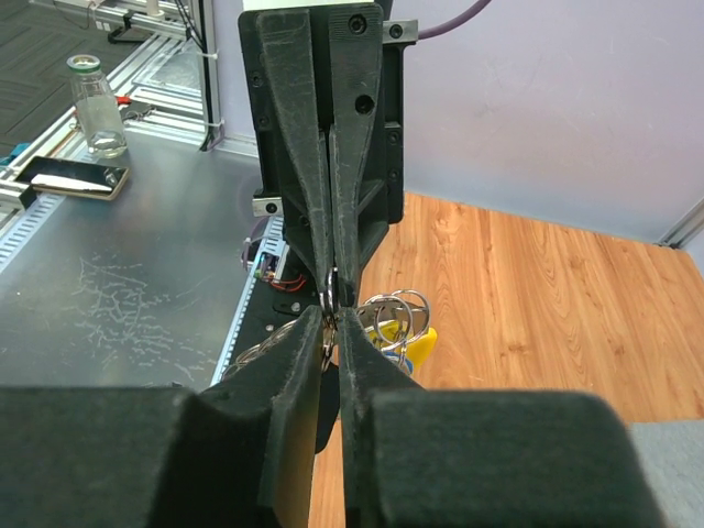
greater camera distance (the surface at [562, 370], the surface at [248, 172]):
The surface at [248, 172].
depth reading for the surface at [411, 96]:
78.3 centimetres.
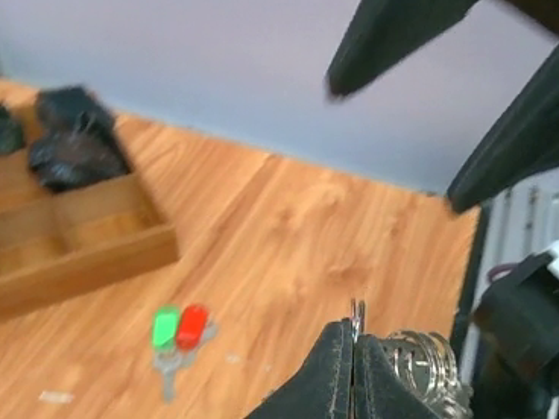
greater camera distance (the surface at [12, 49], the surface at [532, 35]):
The surface at [12, 49].
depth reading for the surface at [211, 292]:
57.6 centimetres.
